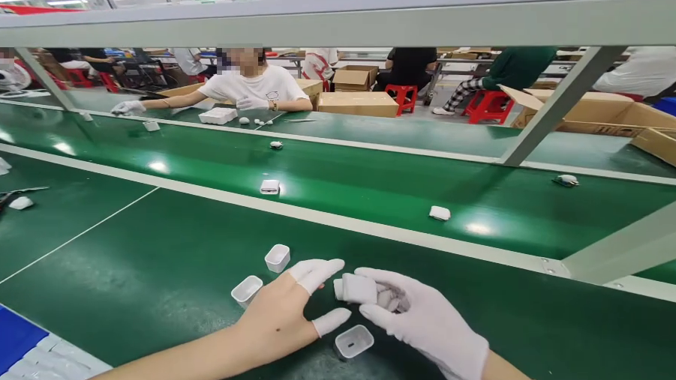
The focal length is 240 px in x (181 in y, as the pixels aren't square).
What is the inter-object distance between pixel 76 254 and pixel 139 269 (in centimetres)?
15.0

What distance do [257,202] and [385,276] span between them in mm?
366

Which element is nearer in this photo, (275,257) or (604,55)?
(275,257)

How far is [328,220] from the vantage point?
51.5 cm

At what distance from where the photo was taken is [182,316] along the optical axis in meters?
0.33

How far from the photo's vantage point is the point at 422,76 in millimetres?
2756

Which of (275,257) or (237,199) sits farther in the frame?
(237,199)

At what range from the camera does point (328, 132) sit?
94.5 centimetres

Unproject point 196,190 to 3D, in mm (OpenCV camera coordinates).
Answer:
(-367, 1, 569)

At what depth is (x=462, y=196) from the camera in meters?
0.62

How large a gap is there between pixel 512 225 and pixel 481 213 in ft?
0.20

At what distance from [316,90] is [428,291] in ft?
5.68

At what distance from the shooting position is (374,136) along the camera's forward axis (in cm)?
94.4

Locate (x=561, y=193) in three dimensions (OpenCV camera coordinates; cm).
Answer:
(55.2, 0.6, 68.8)

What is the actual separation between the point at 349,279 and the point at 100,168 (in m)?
0.82

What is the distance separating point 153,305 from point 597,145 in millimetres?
1420

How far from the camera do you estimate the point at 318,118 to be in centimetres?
104.8

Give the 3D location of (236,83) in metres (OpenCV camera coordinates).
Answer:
(-0.519, -0.722, 1.117)

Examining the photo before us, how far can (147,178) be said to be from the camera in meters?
0.61

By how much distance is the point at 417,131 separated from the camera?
40.51 inches
